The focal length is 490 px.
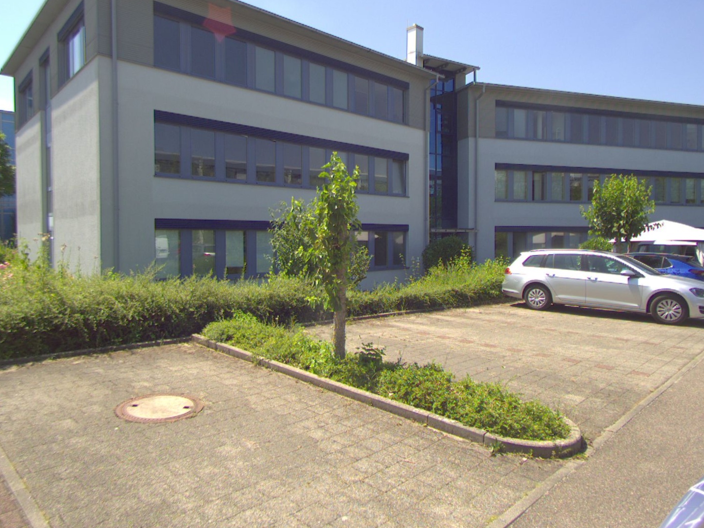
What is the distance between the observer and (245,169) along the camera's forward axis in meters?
16.9

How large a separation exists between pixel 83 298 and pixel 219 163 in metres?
10.7

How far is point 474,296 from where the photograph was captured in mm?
13080

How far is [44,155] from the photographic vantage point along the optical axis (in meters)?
18.7

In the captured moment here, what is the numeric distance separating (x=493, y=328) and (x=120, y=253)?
10.5m

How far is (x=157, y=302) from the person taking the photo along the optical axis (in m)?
6.81

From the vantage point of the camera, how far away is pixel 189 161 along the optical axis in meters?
15.3

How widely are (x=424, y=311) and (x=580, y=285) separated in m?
3.77

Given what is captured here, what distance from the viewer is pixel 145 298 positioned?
22.5 ft

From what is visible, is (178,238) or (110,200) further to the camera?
(178,238)

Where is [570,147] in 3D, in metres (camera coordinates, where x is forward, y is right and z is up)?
(27.51, 11.89, 6.14)

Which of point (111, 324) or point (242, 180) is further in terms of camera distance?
point (242, 180)

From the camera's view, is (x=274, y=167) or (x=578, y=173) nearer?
(x=274, y=167)

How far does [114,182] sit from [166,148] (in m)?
2.13

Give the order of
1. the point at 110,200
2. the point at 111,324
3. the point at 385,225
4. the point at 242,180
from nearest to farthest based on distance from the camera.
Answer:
the point at 111,324 < the point at 110,200 < the point at 242,180 < the point at 385,225

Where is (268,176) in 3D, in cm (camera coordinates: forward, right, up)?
(1763, -306, 308)

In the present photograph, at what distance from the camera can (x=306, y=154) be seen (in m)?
18.7

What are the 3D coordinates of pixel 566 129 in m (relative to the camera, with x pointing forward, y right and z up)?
(28.01, 11.90, 7.24)

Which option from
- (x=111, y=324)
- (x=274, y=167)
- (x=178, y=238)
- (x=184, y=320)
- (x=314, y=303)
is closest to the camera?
(x=314, y=303)

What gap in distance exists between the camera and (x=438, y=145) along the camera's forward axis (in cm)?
2549

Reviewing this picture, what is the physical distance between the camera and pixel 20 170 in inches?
853

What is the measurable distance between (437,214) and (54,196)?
1755 cm

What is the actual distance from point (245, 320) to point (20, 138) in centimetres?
2101
